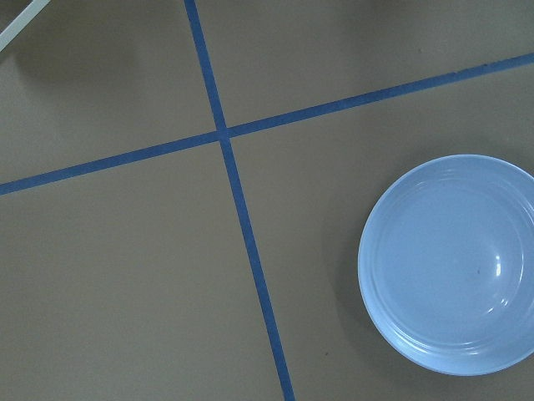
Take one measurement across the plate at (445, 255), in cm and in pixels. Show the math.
Actual span ≈ 19.6 cm
Edges: (445, 157), (445, 373)
Span in pixels = 373 - 157 = 216 px
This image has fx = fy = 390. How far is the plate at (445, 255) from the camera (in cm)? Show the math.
Depth = focal length · actual span / span in pixels = 390 · 19.6 / 216 = 35.4 cm
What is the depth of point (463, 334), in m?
0.362
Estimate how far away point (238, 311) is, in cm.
36.7
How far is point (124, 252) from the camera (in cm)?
36.5
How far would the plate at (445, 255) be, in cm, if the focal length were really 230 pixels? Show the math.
Depth = focal length · actual span / span in pixels = 230 · 19.6 / 216 = 20.9 cm
